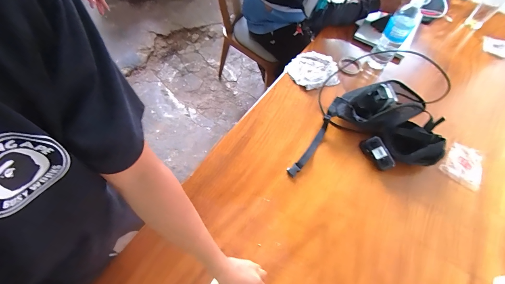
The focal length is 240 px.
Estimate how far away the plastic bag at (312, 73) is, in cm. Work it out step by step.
Opposite edges: (284, 69), (337, 69)
Real size ≈ 20.0 cm
Size in the image = 337 - 284 = 53 px
Distance = focal length * real size / size in the image = 240 * 20.0 / 53 = 90.6 cm
